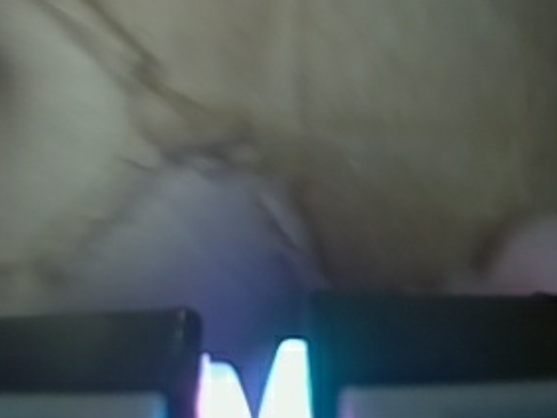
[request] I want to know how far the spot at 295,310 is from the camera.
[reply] Estimated at 9.5 cm.
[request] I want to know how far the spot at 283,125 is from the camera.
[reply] Estimated at 9.3 cm.
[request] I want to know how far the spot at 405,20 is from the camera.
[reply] Estimated at 9.7 cm.
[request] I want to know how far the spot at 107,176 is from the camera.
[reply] Estimated at 8.8 cm.
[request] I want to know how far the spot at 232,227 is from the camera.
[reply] Estimated at 9.2 cm.
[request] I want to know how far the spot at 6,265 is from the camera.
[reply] Estimated at 8.6 cm.
